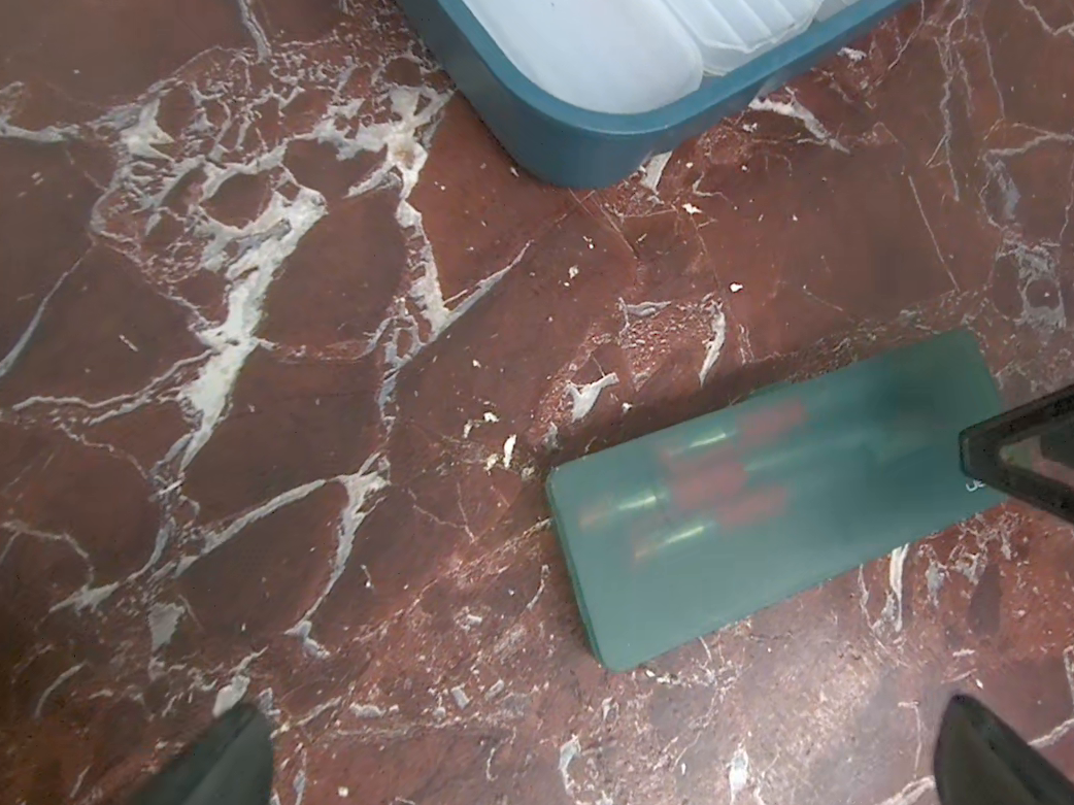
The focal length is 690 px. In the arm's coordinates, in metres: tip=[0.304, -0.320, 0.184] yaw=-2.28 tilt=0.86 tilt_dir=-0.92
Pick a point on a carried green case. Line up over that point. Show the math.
Carried green case: at (737, 507)
Spot straight below the gripper: (493, 658)
Error right in the picture ≈ 0.087 m
Error up in the picture ≈ 0.049 m
Picture right, in the arm's axes = (cos(yaw), sin(yaw)) = (cos(-2.28), sin(-2.28)) = (-0.651, -0.759)
Picture up, in the arm's axes = (-sin(yaw), cos(yaw)) = (0.759, -0.651)
Move = error right × picture right + error up × picture up = 0.087 × (-0.651, -0.759) + 0.049 × (0.759, -0.651) = (-0.019, -0.098) m
New position = tip + move = (0.304, -0.320) + (-0.019, -0.098) = (0.285, -0.418) m
Length of the move = √((-0.019)² + (-0.098)²) = 0.100 m
Lined up to begin with (within 0.02 m)? 0.100 ≥ 0.02, so no
